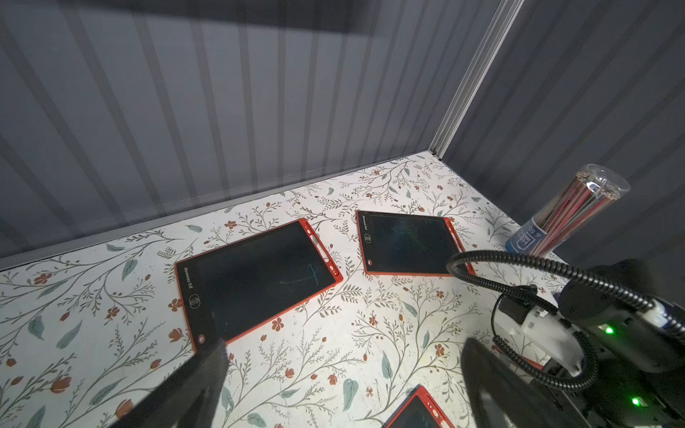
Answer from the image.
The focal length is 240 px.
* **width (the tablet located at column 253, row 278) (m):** 0.138
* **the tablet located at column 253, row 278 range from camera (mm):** 374
